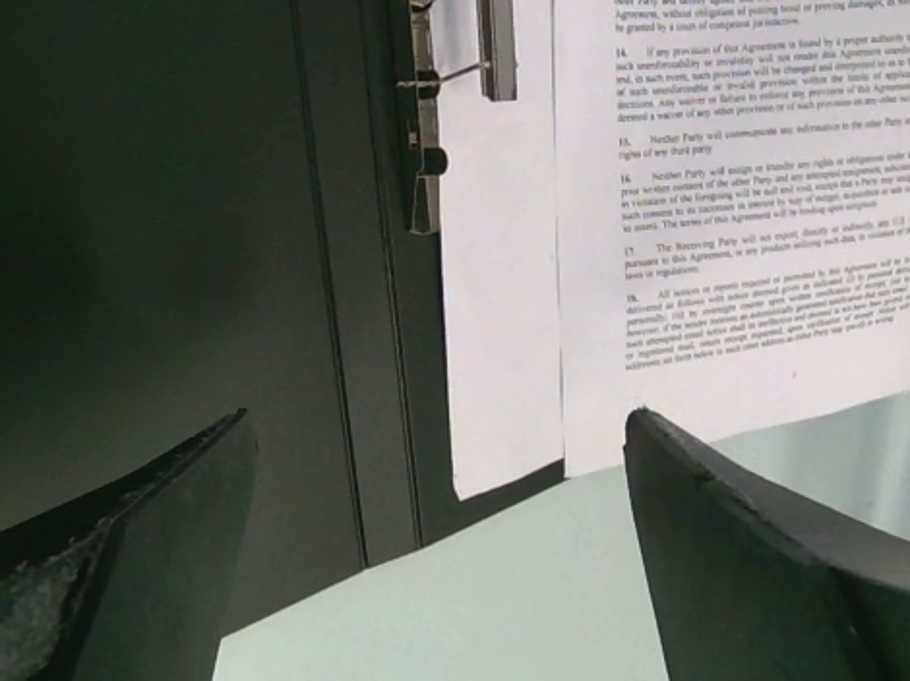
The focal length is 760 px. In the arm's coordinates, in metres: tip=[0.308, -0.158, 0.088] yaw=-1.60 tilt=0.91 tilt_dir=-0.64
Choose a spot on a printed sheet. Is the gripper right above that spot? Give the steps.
Printed sheet: pixel (769, 126)
Where the gripper would land: (277, 369)
Error right in the image: about 0.190 m
Error up in the image: about 0.072 m
Image right, in the arm's axes = (cos(yaw), sin(yaw)) = (cos(-1.60), sin(-1.60)) = (-0.029, -1.000)
Image up, in the arm's axes = (-sin(yaw), cos(yaw)) = (1.000, -0.029)
Move = error right * image right + error up * image up = 0.190 * (-0.029, -1.000) + 0.072 * (1.000, -0.029) = (0.066, -0.192) m
Target = tip + move = (0.308, -0.158) + (0.066, -0.192) = (0.374, -0.350) m
Distance to move = sqrt(0.066^2 + (-0.192)^2) = 0.203 m
Lined up (within 0.02 m)? 0.203 >= 0.02, so no
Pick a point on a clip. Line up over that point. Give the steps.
Clip: pixel (498, 18)
Where the gripper would land: (277, 369)
Error right in the image: about 0.060 m
Error up in the image: about 0.095 m
Image right, in the arm's axes = (cos(yaw), sin(yaw)) = (cos(-1.60), sin(-1.60)) = (-0.029, -1.000)
Image up, in the arm's axes = (-sin(yaw), cos(yaw)) = (1.000, -0.029)
Move = error right * image right + error up * image up = 0.060 * (-0.029, -1.000) + 0.095 * (1.000, -0.029) = (0.093, -0.063) m
Target = tip + move = (0.308, -0.158) + (0.093, -0.063) = (0.401, -0.221) m
Distance to move = sqrt(0.093^2 + (-0.063)^2) = 0.112 m
Lined up before the move (within 0.02 m)? 0.112 >= 0.02, so no
